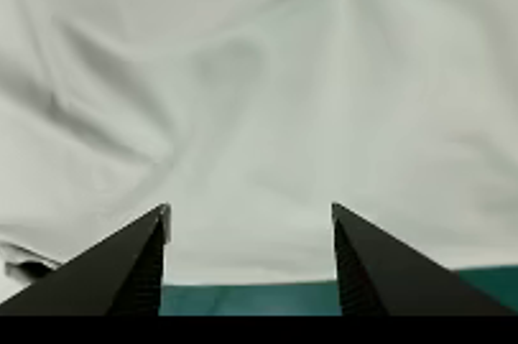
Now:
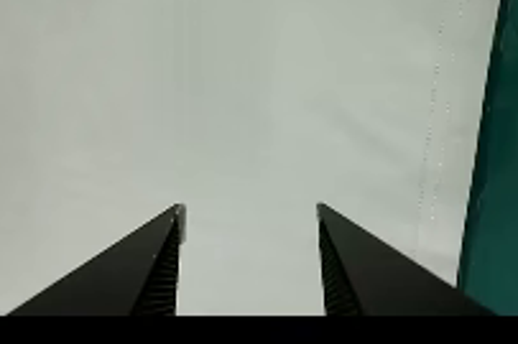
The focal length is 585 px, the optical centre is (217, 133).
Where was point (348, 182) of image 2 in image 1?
hidden
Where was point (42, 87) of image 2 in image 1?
[138, 178]
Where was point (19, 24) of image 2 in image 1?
[121, 124]
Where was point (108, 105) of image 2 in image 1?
[197, 202]
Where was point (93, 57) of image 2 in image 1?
[186, 161]
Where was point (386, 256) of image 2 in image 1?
on the gripper
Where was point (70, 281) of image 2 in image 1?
on the gripper
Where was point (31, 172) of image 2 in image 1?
hidden
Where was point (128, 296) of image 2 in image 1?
on the gripper
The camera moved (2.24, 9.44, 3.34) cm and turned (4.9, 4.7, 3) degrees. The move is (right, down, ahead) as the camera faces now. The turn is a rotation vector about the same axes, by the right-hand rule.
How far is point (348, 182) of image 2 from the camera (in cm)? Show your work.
In image 1: hidden, so can't triangulate
Depth by eye ≈ 30.3 cm
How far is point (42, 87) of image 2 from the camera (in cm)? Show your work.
In image 1: (138, 178)
Lens distortion: small
With the camera's turn undone = (138, 178) rotated by (-4.9, -4.7, -3) degrees = (91, 235)
Shift in y = 235 - 87 = 148 px
Pixels from centre = 235 - 133 = 102 px
Depth = (focal length * move down - pixels from centre * move ahead) / shift = (585 * 9.44 - 102 * 3.34) / 148 = (5522.4 - 340.68) / 148 = 5181.72 / 148 = 35.0 cm
